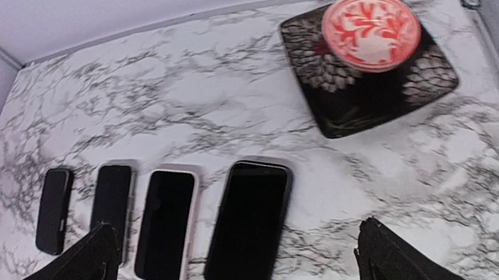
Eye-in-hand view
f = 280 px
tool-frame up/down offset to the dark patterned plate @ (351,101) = down by 5.3 cm
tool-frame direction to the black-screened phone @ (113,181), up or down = down
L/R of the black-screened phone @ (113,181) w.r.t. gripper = left
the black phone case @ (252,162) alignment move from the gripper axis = right by 1.9 cm and down by 11.8 cm
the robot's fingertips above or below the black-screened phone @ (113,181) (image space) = below
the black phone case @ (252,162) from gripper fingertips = 22.8 cm
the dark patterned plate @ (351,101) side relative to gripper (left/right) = right
